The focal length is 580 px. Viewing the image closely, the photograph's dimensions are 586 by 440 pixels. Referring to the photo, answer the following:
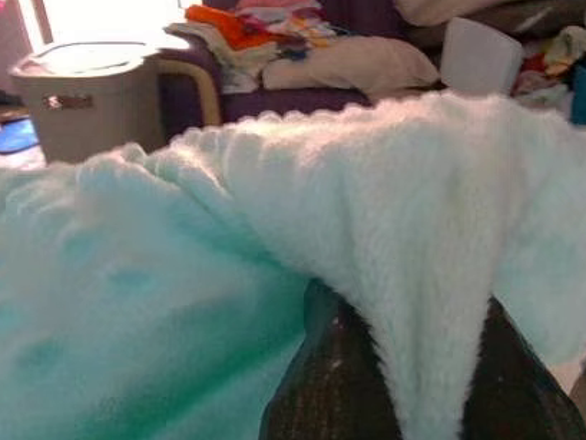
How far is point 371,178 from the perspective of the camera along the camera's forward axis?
0.074 metres

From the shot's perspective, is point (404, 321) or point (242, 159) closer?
point (404, 321)

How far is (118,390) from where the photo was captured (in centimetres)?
8.8

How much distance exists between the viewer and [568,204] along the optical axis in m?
0.106

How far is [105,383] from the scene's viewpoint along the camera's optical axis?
8.9 centimetres

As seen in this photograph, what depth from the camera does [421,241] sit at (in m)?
0.067

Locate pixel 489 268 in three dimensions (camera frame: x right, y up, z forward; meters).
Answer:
(0.023, -0.006, 0.066)

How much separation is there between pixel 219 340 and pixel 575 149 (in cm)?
7.8

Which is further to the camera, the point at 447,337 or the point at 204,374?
the point at 204,374

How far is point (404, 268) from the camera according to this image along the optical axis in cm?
6.6

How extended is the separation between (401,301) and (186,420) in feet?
0.138

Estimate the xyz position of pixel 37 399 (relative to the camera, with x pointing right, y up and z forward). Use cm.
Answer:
(-3.6, -2.6, 8.7)

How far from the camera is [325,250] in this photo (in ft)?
0.247

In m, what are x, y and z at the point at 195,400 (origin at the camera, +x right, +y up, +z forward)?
(-0.015, -0.028, 0.091)

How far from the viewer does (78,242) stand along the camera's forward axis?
11.6 cm

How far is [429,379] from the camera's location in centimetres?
6.1

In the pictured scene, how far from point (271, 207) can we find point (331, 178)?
0.017 meters

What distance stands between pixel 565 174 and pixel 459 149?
1.58 inches

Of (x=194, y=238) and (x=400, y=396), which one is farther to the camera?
(x=194, y=238)

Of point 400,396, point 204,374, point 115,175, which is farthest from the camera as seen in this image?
point 115,175

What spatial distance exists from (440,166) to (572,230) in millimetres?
47

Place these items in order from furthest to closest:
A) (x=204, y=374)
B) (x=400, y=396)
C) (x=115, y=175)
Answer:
(x=115, y=175), (x=204, y=374), (x=400, y=396)
